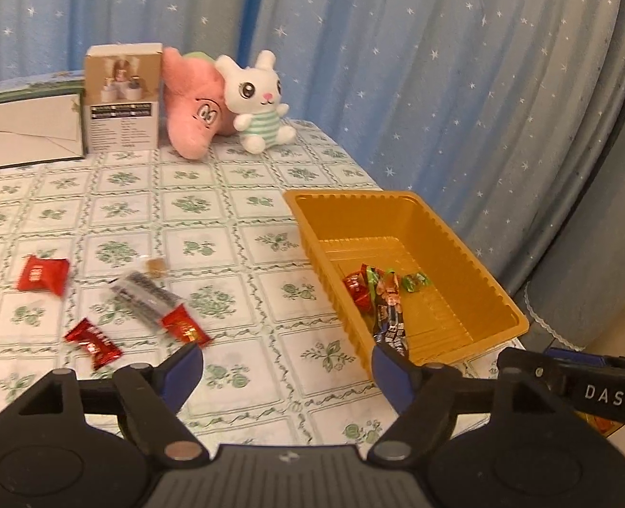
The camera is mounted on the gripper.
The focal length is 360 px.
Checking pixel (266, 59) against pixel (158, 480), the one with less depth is pixel (158, 480).
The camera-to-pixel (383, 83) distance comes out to 86 cm.
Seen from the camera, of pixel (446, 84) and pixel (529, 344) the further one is pixel (529, 344).
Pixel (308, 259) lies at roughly 44 cm from the camera.
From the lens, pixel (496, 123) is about 97 cm away.
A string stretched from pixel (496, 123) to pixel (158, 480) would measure 119 cm.
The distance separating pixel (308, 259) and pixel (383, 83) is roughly 65 cm.
